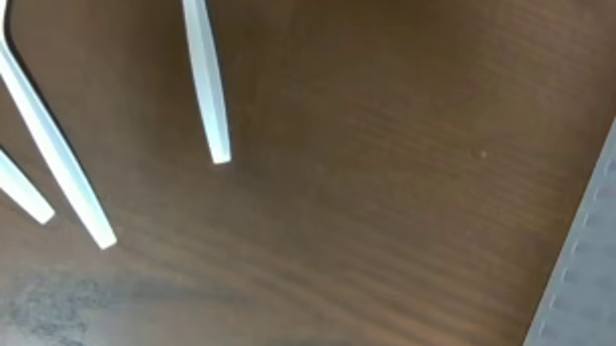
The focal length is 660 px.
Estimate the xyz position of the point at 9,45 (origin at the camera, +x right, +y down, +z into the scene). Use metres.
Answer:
(-0.131, -0.056, 0.274)

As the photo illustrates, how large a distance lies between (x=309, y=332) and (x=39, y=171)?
14.2 cm

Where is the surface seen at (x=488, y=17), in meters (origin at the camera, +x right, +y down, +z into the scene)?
(0.082, -0.072, 0.323)

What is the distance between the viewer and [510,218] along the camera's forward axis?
32.4cm

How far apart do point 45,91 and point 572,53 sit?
0.808ft

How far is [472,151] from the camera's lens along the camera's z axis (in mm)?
321

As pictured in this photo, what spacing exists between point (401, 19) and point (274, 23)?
0.194 ft

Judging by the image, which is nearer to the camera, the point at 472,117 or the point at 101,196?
the point at 101,196

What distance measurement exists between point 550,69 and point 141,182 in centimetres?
19.9

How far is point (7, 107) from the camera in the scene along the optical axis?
10.74 inches

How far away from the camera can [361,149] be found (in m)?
0.309

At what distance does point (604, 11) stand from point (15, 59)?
10.86 inches

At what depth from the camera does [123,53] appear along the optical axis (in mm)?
285

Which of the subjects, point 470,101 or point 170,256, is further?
point 470,101

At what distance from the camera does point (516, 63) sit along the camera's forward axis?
326 millimetres

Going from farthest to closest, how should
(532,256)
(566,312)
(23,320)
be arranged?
(532,256) > (566,312) > (23,320)

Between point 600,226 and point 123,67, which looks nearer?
point 123,67

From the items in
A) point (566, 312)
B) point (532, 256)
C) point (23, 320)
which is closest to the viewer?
point (23, 320)

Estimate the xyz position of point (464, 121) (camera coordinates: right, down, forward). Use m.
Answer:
(0.071, -0.024, 0.320)

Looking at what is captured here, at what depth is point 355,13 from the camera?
1.014ft

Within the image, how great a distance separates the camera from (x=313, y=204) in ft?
0.994

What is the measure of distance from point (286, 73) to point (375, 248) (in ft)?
0.296

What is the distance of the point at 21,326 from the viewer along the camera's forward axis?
0.895 feet
